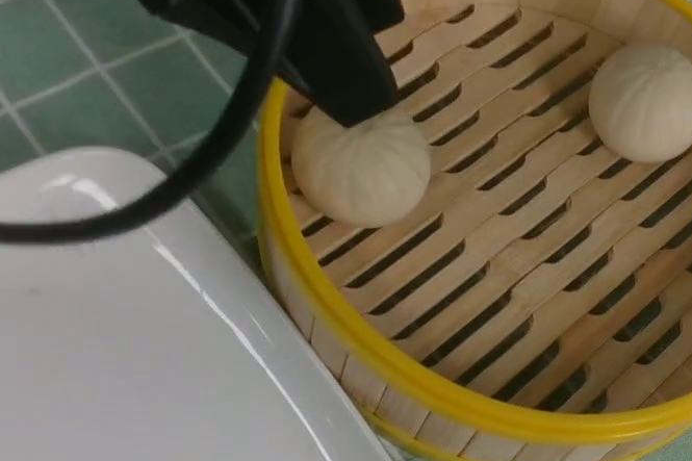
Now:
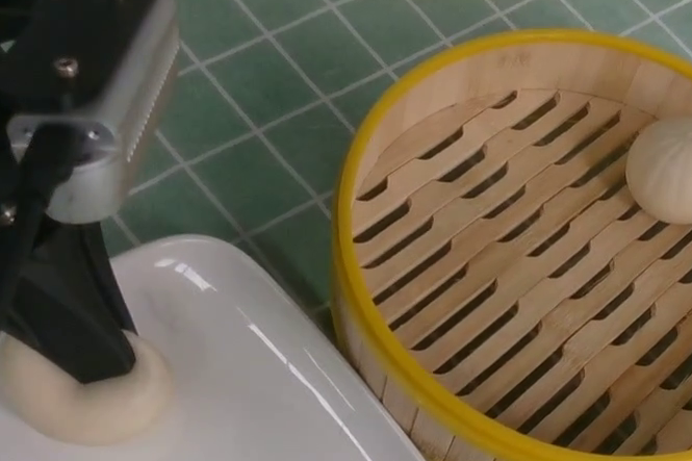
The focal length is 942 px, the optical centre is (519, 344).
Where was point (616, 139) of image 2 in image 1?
[580, 65]
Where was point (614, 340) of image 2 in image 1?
[567, 286]
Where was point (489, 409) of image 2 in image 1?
[426, 356]
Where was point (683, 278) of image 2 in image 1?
[643, 222]
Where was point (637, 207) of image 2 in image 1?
[599, 142]
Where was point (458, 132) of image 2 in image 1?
[407, 47]
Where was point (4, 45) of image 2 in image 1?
moved
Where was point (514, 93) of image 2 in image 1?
[471, 7]
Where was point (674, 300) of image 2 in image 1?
[633, 245]
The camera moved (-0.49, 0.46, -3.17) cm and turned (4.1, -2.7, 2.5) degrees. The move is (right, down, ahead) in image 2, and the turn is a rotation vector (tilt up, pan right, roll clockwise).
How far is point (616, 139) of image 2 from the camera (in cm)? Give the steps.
Same point in image 1: (580, 65)
Lens distortion: small
With the camera's turn undone = (580, 65) rotated by (-4.1, 2.7, -2.5) degrees = (613, 133)
Shift in y = 133 - 139 = -6 px, too small to triangulate
Estimated depth ~ 48.2 cm
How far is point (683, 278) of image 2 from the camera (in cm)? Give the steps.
Same point in image 1: (643, 222)
Lens distortion: small
With the camera's turn undone = (643, 222) rotated by (-4.1, 2.7, -2.5) degrees = (683, 283)
Shift in y = 283 - 278 = 5 px, too small to triangulate
Estimated depth ~ 45.4 cm
